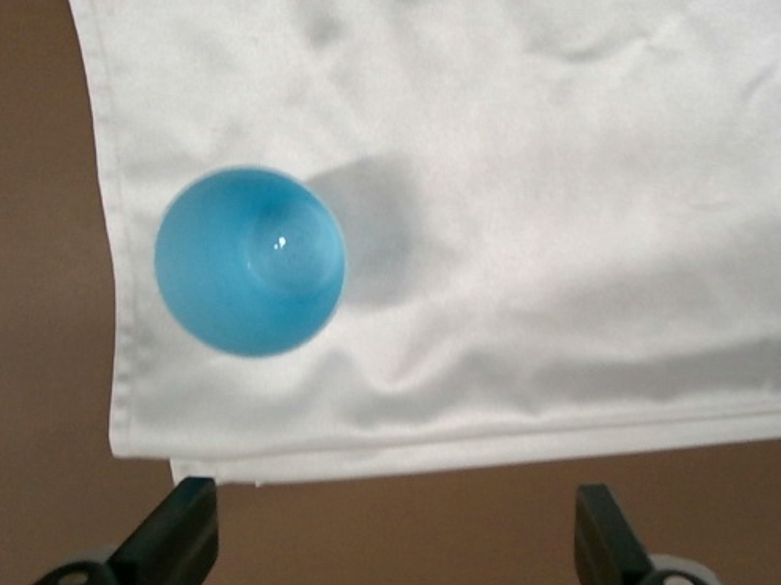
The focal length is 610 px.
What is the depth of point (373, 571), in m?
0.34
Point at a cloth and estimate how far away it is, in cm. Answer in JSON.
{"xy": [611, 137], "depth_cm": 31.3}
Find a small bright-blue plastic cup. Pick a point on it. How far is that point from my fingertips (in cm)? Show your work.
Where the fingertips would meet: at (397, 510), depth: about 16.4 cm
Small bright-blue plastic cup: at (250, 256), depth: about 25.5 cm
Forward = object depth - fingertip depth = 25.5 - 16.4 = 9.1 cm
Right of the fingertips: about -6.7 cm
Down from the fingertips: about -7.2 cm
Distance = sqrt(forward^2 + right^2 + down^2) = sqrt(9.1^2 + (-6.7)^2 + (-7.2)^2) = 13.4 cm
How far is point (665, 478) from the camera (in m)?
0.34
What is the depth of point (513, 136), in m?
0.31
